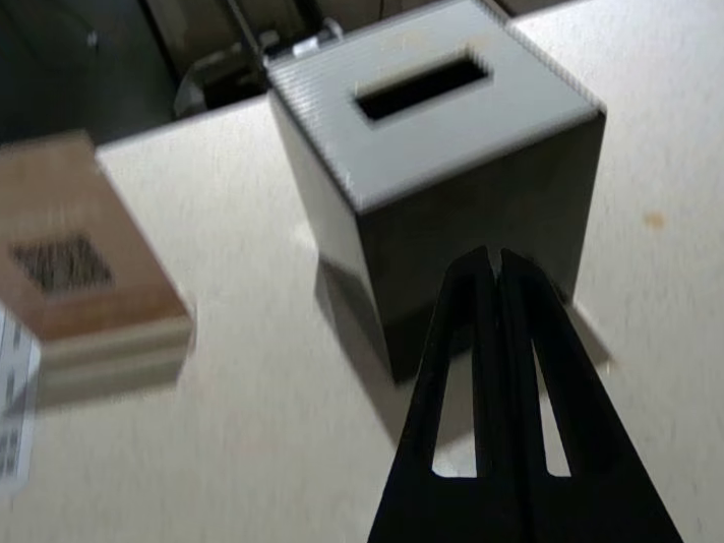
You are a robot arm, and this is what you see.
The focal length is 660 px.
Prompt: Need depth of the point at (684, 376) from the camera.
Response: approximately 37.8 centimetres

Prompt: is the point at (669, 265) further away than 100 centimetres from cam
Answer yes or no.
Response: no

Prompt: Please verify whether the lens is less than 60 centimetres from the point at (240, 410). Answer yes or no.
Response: yes

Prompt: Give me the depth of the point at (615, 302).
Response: approximately 42.1 centimetres

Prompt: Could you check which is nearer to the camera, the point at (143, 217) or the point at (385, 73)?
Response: the point at (385, 73)

